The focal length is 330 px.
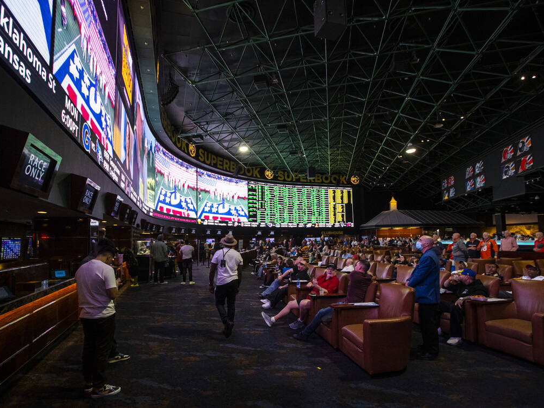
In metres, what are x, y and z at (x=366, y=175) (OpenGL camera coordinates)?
(7.70, 2.32, -27.38)

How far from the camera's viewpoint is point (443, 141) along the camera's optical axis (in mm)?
18382

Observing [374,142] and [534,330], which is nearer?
[534,330]

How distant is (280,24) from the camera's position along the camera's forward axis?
9641mm

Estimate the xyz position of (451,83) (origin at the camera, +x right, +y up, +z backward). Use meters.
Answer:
(5.95, 3.98, -11.19)

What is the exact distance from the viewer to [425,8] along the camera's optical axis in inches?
318

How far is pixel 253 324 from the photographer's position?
5.40 metres

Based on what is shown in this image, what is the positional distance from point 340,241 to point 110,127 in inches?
813

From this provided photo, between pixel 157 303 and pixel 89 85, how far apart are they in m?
4.53

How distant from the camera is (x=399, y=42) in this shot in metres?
9.78

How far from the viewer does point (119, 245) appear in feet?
35.3

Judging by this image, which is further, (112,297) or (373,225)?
(373,225)

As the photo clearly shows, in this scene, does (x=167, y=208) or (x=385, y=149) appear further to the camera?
(x=385, y=149)

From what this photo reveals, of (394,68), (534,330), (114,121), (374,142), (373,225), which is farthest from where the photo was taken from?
(373,225)

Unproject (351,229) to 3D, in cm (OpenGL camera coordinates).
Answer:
(695, -226, -2920)

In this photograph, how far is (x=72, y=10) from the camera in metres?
4.04

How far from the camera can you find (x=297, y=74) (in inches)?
498

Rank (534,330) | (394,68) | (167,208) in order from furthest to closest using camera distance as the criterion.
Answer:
(167,208), (394,68), (534,330)

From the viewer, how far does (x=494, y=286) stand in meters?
4.79

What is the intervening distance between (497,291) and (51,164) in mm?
5821

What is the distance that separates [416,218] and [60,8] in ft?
85.3

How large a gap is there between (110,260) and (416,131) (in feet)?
50.4

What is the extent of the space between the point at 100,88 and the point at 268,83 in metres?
7.57
